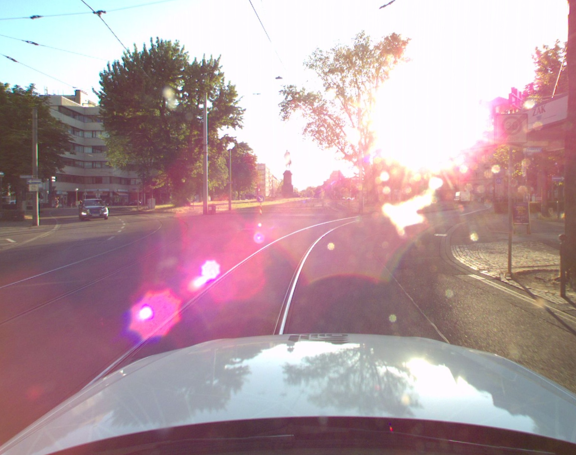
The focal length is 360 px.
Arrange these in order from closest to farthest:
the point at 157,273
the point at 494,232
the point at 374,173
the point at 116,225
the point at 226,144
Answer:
1. the point at 157,273
2. the point at 494,232
3. the point at 116,225
4. the point at 226,144
5. the point at 374,173

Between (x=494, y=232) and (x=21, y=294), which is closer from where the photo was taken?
(x=21, y=294)

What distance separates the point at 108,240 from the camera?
14.8 m

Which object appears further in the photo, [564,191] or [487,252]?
[487,252]

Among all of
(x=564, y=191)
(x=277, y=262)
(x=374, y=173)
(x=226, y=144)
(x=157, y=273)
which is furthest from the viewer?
(x=374, y=173)

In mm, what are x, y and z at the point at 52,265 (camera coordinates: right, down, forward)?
(-5507, 837, 9161)

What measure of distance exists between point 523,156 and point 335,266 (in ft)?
34.9

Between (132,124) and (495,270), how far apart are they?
43.2 m

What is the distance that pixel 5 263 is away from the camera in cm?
991

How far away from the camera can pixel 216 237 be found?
48.0 ft

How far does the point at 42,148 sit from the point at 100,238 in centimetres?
2548

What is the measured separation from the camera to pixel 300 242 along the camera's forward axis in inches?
495

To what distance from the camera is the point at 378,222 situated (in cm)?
2174

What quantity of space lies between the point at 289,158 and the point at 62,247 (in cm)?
6833

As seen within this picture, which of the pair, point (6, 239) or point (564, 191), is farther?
point (6, 239)

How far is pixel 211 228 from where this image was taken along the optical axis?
60.8ft

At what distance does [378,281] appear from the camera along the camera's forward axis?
21.7ft

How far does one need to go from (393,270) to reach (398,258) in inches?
60.2

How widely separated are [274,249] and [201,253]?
2089 millimetres

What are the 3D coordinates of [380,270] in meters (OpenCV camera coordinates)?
(1.95, 0.88, 7.60)

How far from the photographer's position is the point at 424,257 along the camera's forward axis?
30.5 feet

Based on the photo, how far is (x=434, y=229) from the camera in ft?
56.1

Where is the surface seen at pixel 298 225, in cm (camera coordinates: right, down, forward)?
(66, -18, 2044)
